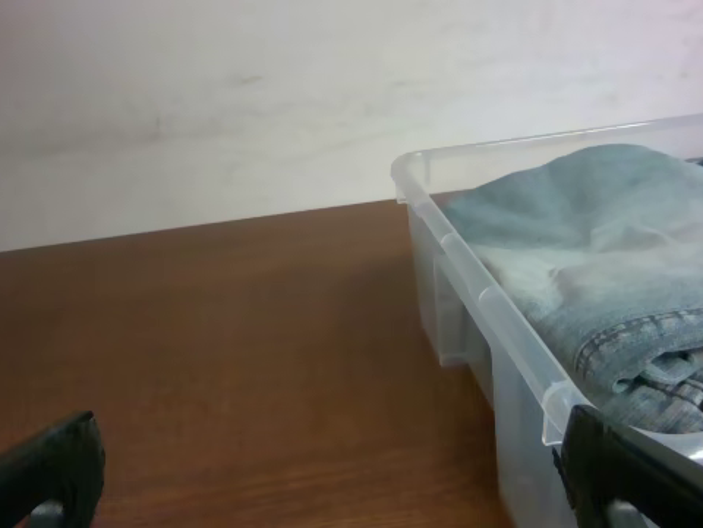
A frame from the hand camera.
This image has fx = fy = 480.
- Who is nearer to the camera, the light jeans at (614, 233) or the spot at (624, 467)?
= spot at (624, 467)
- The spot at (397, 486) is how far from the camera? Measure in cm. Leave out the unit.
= 27.3
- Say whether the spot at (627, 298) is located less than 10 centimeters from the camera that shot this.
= No.
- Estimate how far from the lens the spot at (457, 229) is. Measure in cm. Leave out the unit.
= 33.6
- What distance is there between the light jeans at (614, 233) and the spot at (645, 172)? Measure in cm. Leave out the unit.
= 5.5
